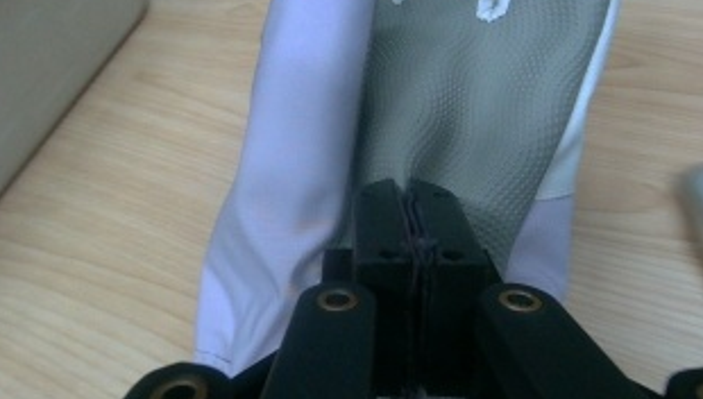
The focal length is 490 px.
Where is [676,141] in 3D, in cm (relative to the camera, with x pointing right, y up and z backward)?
(12.4, 2.2, -18.7)

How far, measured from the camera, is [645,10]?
0.723ft

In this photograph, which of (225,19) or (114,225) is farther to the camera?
(225,19)

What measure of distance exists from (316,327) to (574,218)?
0.475ft

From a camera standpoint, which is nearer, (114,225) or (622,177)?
(622,177)

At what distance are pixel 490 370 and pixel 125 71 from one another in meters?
0.26

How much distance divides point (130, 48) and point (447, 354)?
26.8cm

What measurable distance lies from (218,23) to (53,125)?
10.3cm

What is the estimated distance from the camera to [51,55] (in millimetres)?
242

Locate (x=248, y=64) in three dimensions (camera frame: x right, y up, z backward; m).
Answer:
(-0.053, 0.069, -0.254)

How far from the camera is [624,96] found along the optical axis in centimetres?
20.1

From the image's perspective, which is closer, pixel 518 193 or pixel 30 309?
pixel 518 193

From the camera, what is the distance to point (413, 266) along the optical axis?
0.08 metres

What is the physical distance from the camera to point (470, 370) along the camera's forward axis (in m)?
0.08

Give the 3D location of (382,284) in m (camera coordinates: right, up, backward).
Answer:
(0.005, -0.014, -0.079)

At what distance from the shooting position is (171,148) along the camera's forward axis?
0.776 feet

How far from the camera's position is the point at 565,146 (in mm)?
124

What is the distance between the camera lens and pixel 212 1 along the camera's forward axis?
0.28 metres

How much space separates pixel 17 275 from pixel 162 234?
2.75 inches

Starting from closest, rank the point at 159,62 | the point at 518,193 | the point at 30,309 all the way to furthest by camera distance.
the point at 518,193 → the point at 30,309 → the point at 159,62

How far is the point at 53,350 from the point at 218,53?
0.16m

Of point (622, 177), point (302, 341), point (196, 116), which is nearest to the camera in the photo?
point (302, 341)

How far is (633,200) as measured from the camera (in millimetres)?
180
